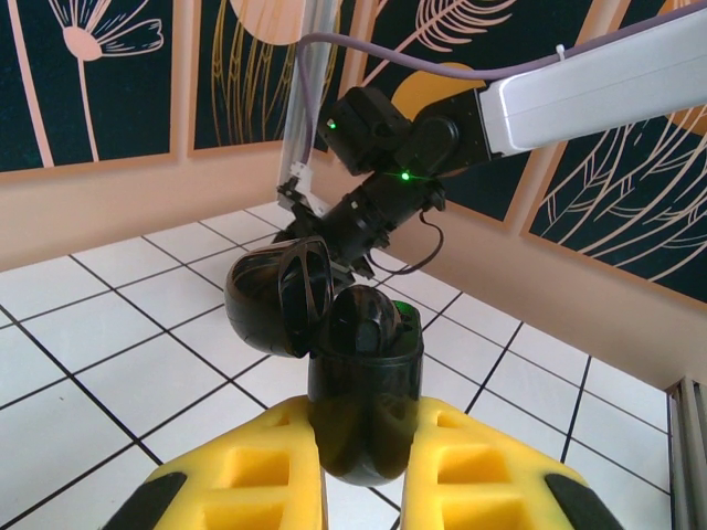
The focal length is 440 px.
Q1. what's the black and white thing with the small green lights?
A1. It's a robot arm.

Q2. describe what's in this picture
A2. Yellow gripper fingers are holding a glossy black case with its lid open above a white tiled surface, with a robot arm and dark botanical-patterned panels behind.

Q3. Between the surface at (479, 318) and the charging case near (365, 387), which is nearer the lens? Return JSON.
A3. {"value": "charging case near (365, 387)"}

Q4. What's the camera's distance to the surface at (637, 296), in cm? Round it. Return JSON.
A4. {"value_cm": 62}

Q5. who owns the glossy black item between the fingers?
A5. Can't tell from the photo.

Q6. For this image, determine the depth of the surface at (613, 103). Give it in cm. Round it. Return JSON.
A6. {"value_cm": 29}

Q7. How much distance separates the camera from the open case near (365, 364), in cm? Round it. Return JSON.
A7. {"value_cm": 7}

